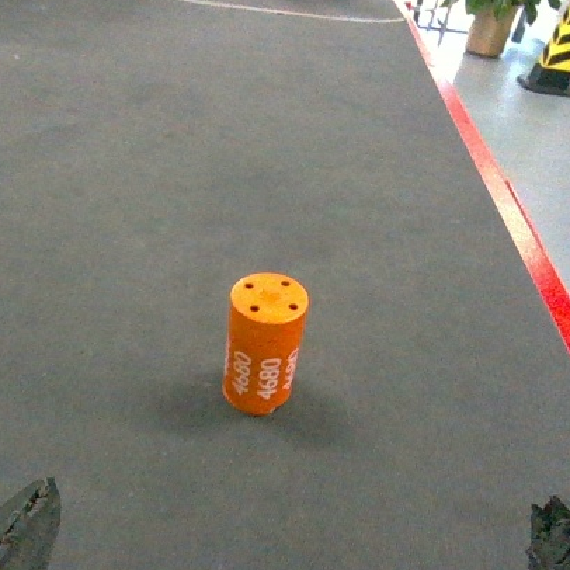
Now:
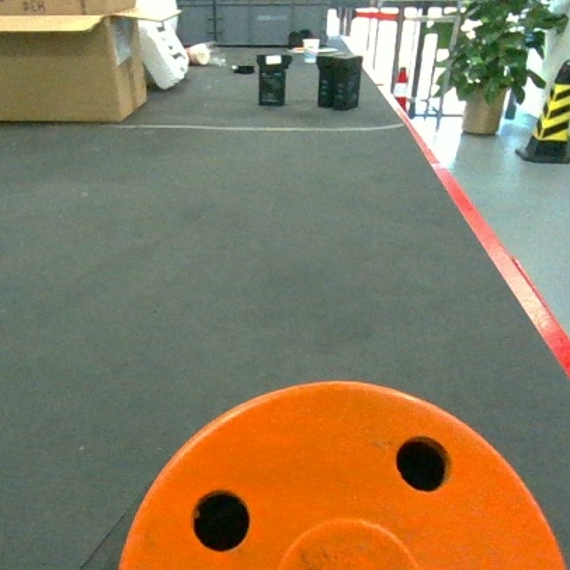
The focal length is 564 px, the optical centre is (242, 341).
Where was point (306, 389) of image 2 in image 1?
moved
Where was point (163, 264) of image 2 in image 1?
[95, 148]
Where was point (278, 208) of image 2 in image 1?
[245, 97]
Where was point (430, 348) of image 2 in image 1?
[398, 277]
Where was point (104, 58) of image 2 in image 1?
out of view
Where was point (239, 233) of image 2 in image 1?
[194, 121]
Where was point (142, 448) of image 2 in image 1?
[22, 372]
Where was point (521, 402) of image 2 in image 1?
[497, 351]
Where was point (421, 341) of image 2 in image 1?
[389, 268]
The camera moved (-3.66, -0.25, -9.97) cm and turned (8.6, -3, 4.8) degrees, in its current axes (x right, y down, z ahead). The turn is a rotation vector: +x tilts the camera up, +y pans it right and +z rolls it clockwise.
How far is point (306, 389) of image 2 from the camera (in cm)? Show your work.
Match in image 1: it moved, so can't triangulate
Depth by eye ≈ 7.1 cm
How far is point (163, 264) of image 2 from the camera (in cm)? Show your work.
Match in image 1: (95, 148)
Lens distortion: small
Without the rotation = (95, 148) rotated by (-8.6, 3, -4.8) degrees = (120, 251)
Parallax in x = 120 - 163 = -43 px
Pixels from centre = 120 - 242 = -122 px
Depth = (focal length · move right - pixels from centre · move ahead) / parallax = (564 · (-3.66) - (-122) · (-9.97)) / (-43) = (-2064.24 - 1216.34) / (-43) = -3280.58 / (-43) = 76.3 cm
